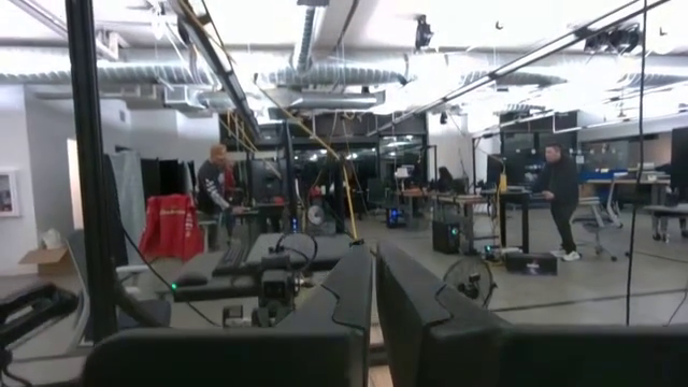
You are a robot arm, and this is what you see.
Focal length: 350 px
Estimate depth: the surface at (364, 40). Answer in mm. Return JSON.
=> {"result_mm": 3864}
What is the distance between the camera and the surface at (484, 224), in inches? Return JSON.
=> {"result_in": 165.7}
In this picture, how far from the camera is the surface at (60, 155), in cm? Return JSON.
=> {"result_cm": 391.7}
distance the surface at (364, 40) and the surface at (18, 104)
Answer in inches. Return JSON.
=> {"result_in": 145.7}
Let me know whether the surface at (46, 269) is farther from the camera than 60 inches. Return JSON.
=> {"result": true}
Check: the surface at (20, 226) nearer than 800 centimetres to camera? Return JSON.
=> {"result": true}
